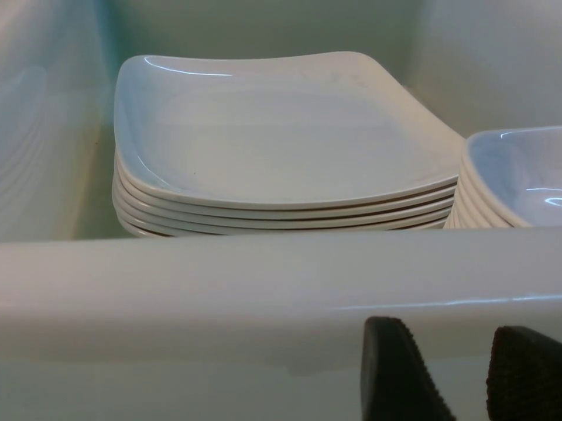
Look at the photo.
In three-dimensional space, how far apart are the spot at pixel (x=534, y=254) and the spot at pixel (x=396, y=247)? Use inches. 1.3 inches
In three-dimensional space, how far apart are the spot at pixel (x=206, y=249) and the spot at pixel (x=424, y=144)? Use inches. 10.6 inches
In three-dimensional space, how far apart are the spot at pixel (x=517, y=59) and the spot at pixel (x=114, y=249)? Use inches. 13.8 inches
I need to know: is the spot at pixel (x=534, y=254) over 3 inches from the camera? yes
